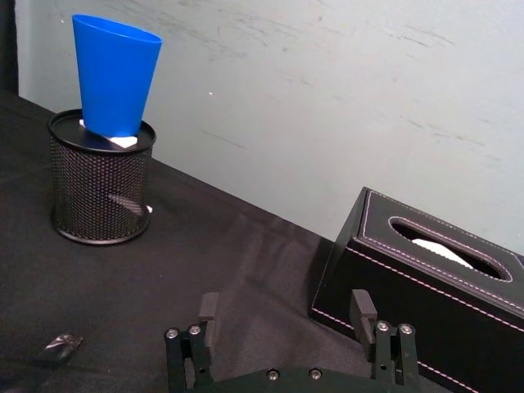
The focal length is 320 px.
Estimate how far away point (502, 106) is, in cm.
56.0
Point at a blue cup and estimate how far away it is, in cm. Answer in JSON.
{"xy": [117, 53], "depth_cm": 22.5}
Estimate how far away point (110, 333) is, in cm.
22.4
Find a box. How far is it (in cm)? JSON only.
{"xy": [464, 310], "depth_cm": 24.2}
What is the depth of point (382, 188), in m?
0.680
